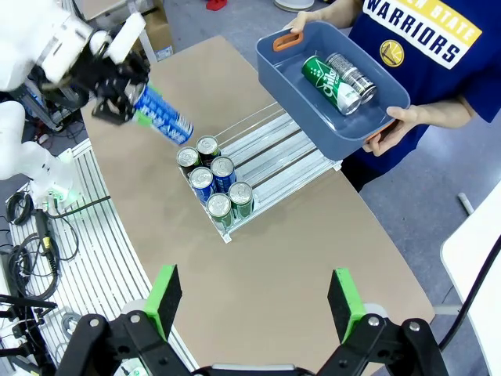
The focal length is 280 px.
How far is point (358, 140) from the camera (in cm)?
42.6
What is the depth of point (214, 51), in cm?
93.1
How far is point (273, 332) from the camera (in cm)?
62.5
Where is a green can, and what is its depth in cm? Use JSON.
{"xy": [240, 191], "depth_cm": 59.7}
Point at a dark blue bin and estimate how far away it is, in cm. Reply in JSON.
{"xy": [338, 135], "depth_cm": 42.6}
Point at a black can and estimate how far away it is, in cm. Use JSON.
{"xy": [189, 158], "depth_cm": 64.4}
